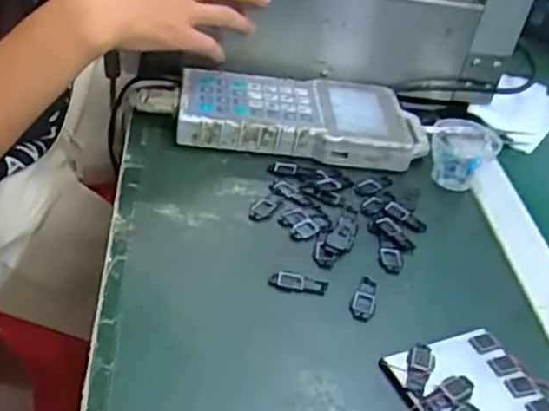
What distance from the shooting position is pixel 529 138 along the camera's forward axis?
0.68 metres

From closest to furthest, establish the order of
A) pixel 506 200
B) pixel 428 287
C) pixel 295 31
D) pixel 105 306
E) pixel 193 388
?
pixel 193 388
pixel 105 306
pixel 428 287
pixel 506 200
pixel 295 31

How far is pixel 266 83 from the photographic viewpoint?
2.080 ft

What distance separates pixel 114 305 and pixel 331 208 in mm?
195

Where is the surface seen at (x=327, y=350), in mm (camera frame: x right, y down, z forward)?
(33, 90, 435)

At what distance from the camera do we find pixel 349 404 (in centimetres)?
40.4

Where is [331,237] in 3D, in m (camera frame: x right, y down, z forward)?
(0.042, 0.023, 0.517)

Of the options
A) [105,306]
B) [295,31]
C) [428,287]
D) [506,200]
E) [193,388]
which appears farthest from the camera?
[295,31]

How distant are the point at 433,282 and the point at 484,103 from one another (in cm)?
26.8

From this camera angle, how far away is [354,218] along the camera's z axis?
0.54 m

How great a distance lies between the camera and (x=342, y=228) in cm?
52.7

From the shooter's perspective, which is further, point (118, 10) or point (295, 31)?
point (295, 31)

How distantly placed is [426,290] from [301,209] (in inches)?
4.52

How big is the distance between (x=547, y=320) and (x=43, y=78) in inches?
15.83

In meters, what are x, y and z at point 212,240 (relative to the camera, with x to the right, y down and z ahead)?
(-0.045, 0.025, 0.498)

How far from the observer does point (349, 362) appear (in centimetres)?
42.8

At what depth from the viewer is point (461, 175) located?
1.961 ft

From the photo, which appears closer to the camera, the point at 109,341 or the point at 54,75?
the point at 109,341

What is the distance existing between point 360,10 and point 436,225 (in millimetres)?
221

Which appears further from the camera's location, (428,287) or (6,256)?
(6,256)

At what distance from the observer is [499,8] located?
64.2 centimetres

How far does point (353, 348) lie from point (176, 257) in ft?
0.44

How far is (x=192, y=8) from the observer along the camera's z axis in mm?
591
